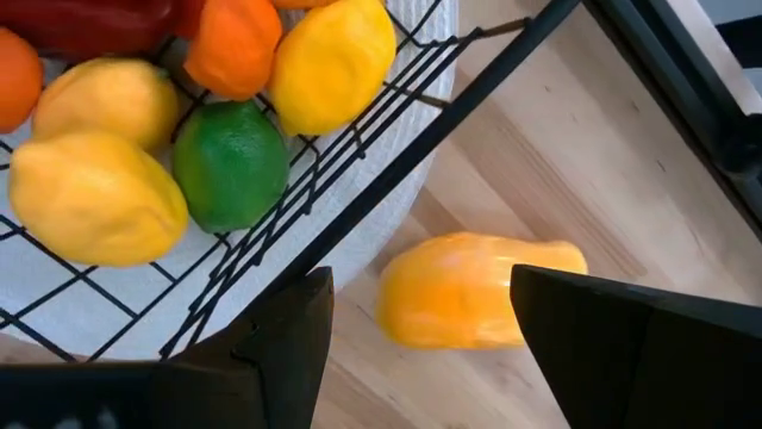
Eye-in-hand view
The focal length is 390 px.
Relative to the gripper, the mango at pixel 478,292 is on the right.
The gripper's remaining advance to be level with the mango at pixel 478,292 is 0.065 m.
